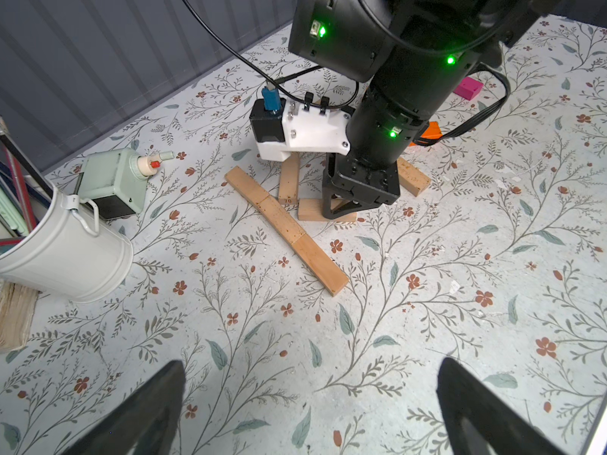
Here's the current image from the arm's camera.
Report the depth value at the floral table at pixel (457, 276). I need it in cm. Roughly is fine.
28 cm
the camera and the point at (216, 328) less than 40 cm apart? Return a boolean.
True
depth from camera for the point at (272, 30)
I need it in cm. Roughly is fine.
59 cm
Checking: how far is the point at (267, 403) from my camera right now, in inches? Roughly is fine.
10 in
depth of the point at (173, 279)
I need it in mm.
320 mm
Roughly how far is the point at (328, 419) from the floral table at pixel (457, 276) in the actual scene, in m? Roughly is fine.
0.19 m
